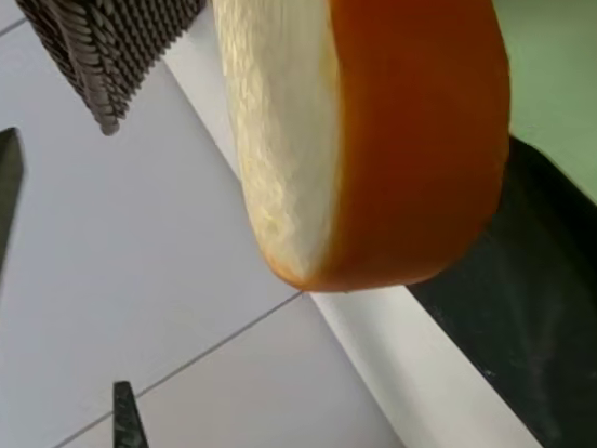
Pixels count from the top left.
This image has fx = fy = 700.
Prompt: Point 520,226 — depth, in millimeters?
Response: 105 mm

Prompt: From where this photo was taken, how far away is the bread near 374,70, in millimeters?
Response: 82 mm

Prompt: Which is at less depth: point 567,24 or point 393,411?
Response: point 567,24

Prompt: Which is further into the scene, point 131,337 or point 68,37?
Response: point 131,337

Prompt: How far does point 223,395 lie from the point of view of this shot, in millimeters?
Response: 741 mm

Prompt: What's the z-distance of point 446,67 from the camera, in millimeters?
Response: 84 mm

